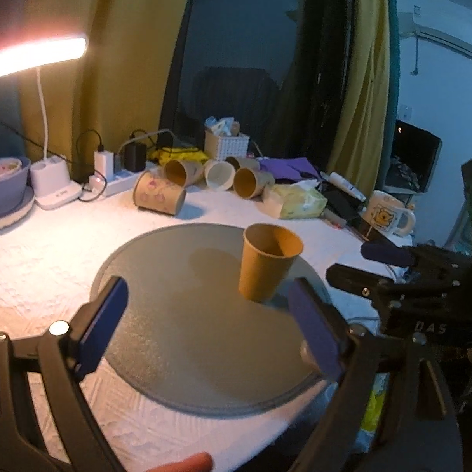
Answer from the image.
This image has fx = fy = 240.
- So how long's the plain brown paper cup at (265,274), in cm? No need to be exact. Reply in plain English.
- Lengthwise, the plain brown paper cup at (265,274) comes in at around 9cm.
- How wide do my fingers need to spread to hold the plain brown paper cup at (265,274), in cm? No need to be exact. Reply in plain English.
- The plain brown paper cup at (265,274) has a width of 5cm.
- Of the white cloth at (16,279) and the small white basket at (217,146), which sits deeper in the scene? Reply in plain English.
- Comparing how far the white cloth at (16,279) and the small white basket at (217,146) are from the camera, the farther is the small white basket.
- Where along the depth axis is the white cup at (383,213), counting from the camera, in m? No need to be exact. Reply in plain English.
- The white cup at (383,213) lies at roughly 0.45m from the camera.
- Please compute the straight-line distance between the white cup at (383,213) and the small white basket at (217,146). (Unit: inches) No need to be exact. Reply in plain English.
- The segment joining the white cup at (383,213) and the small white basket at (217,146) has a length of 18in.
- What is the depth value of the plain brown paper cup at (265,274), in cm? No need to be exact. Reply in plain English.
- The estimated depth of the plain brown paper cup at (265,274) from the camera is 25cm.
